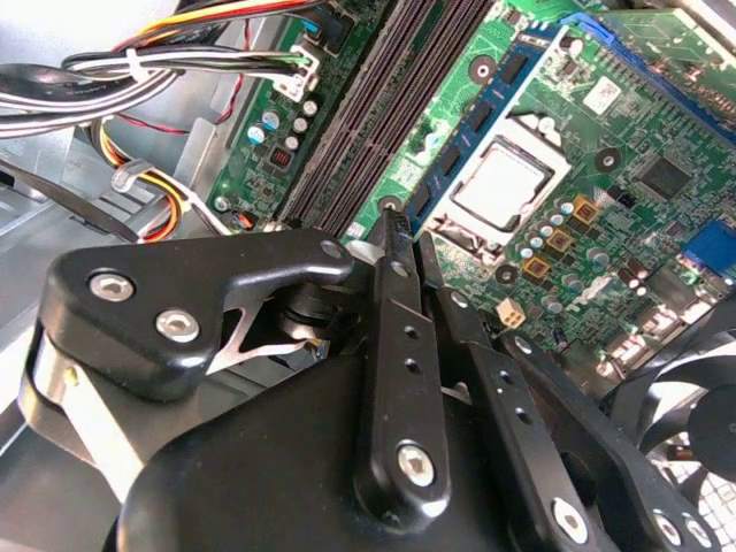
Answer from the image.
less depth (the spot at pixel column 160, row 161 vs the spot at pixel column 33, row 443) = spot at pixel column 33, row 443
the spot at pixel column 311, row 258 depth (from camera) (centimetres) = 11
nearest to cam (the spot at pixel column 642, row 285|the spot at pixel column 536, row 120) = spot at pixel column 536, row 120
farther from viewpoint the spot at pixel column 564, row 335 vs the spot at pixel column 519, row 460 = spot at pixel column 564, row 335
est. distance the spot at pixel column 311, row 258 to the spot at pixel column 33, row 443 (centimetres) = 17
